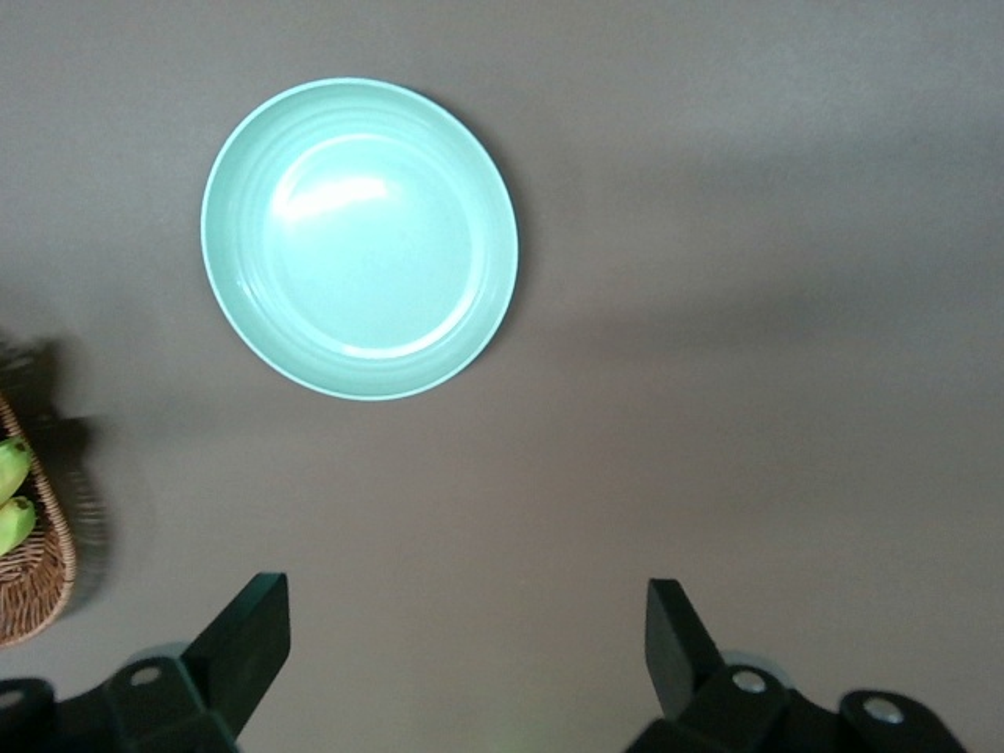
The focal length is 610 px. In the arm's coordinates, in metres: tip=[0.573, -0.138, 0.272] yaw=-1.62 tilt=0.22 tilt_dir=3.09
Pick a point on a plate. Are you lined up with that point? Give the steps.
Plate: at (361, 236)
Going straight down, the gripper lands at: (491, 353)
Error right in the picture ≈ -0.083 m
Error up in the picture ≈ 0.083 m
Picture right, in the arm's axes = (cos(yaw), sin(yaw)) = (cos(-1.62), sin(-1.62)) = (-0.049, -0.999)
Picture up, in the arm's axes = (-sin(yaw), cos(yaw)) = (0.999, -0.049)
Move = error right * picture right + error up * picture up = -0.083 * (-0.049, -0.999) + 0.083 * (0.999, -0.049) = (0.087, 0.079) m
New position = tip + move = (0.573, -0.138) + (0.087, 0.079) = (0.660, -0.059) m
Distance to move = sqrt(0.087^2 + 0.079^2) = 0.118 m
Lined up (within 0.02 m)? 0.118 >= 0.02, so no
